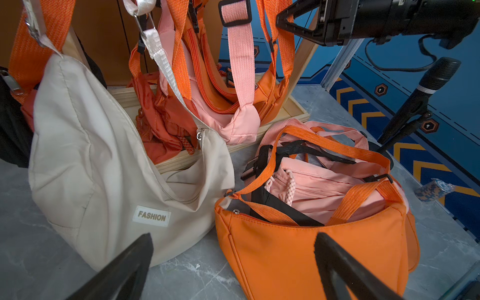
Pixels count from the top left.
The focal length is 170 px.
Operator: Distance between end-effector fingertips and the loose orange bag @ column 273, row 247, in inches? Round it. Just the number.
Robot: 7
